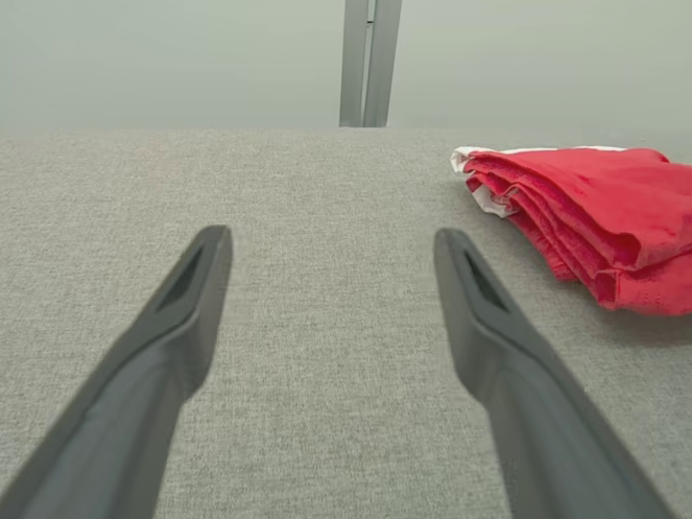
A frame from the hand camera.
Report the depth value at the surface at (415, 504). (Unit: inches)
7.9
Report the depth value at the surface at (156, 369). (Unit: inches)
2.9
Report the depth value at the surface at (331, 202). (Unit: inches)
13.7
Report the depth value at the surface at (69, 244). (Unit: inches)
11.7
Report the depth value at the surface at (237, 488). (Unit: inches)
7.8
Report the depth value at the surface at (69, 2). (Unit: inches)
24.8
